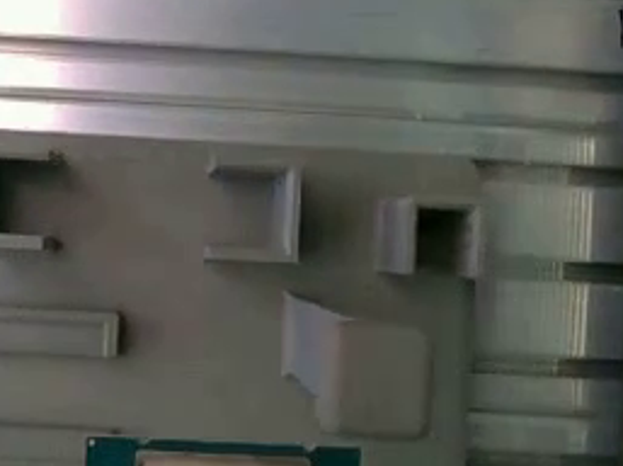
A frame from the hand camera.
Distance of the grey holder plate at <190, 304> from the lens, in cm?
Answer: 39.0 centimeters
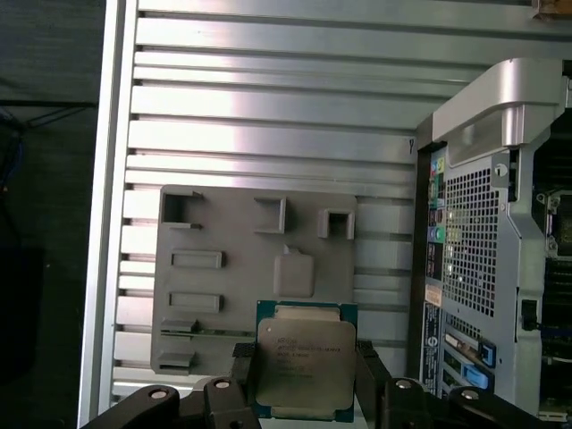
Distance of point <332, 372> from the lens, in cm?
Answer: 15.1 centimeters
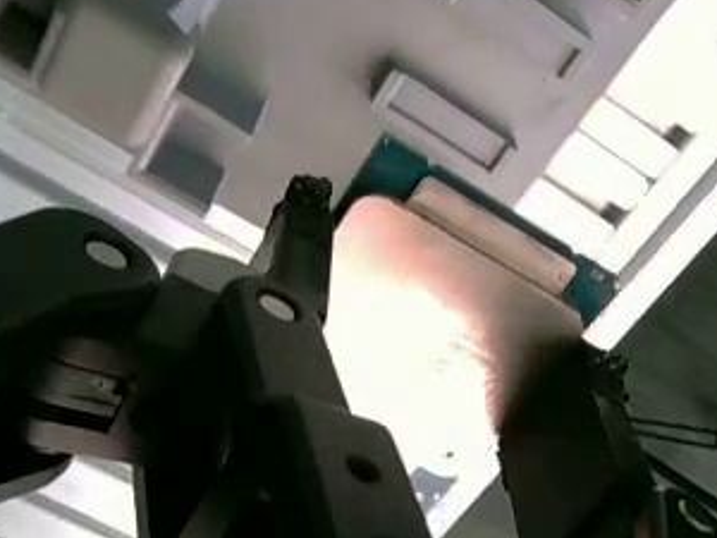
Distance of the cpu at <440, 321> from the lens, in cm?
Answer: 14.7 centimeters
